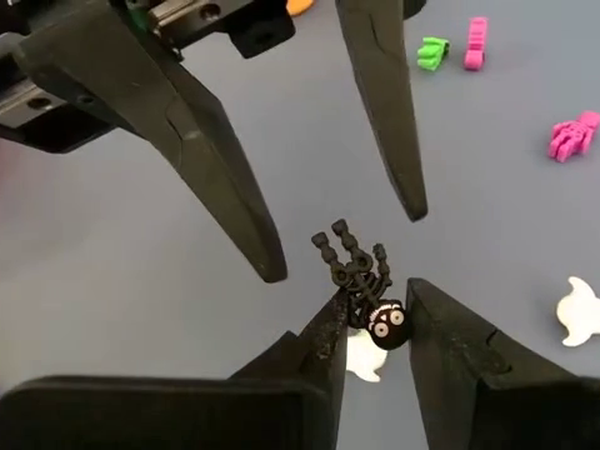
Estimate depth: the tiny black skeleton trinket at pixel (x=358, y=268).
Depth: 10.0 cm.
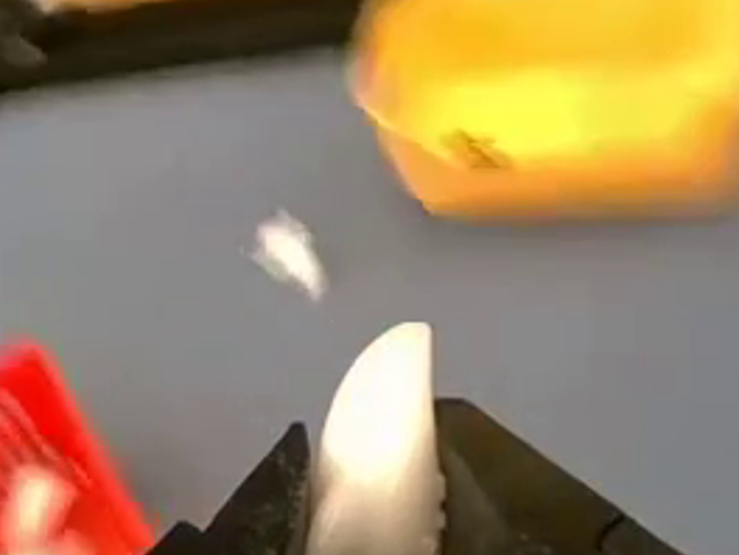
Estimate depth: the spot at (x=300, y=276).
Depth: 39.0 cm.
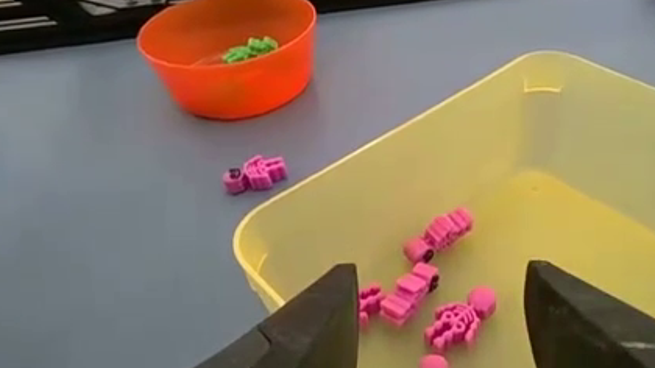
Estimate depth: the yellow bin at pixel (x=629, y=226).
Depth: 23.3 cm.
